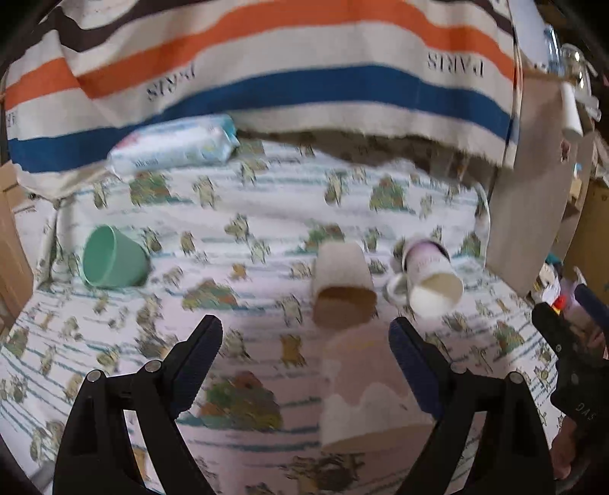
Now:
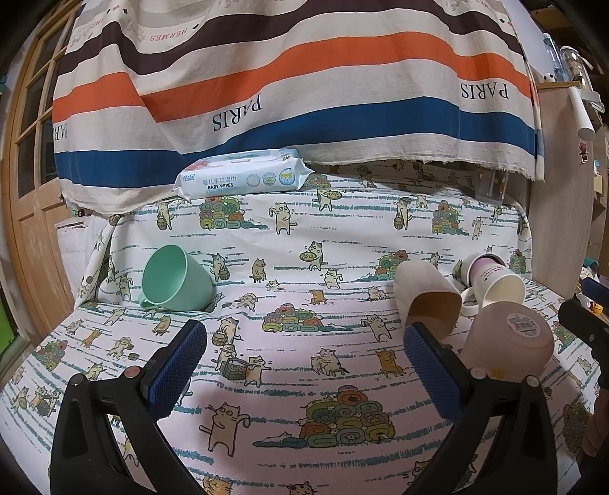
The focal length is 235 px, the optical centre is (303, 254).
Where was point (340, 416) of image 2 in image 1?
[233, 401]
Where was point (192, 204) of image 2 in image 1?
[123, 181]
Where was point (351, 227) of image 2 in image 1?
[277, 201]
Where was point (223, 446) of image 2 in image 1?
hidden
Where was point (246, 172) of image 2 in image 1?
[170, 148]
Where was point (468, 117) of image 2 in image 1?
[430, 89]
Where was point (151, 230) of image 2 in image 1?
[90, 209]
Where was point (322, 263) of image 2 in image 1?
[248, 236]
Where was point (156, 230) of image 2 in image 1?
[94, 208]
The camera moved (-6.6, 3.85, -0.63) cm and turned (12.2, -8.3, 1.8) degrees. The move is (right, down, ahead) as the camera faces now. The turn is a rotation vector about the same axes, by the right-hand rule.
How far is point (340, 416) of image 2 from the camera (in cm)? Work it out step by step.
In image 1: (233, 401)
Lens distortion: too large to triangulate
Depth ≈ 16.0 cm
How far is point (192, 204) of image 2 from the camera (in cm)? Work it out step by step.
In image 1: (123, 181)
Lens distortion: too large to triangulate
Depth ≈ 33.6 cm
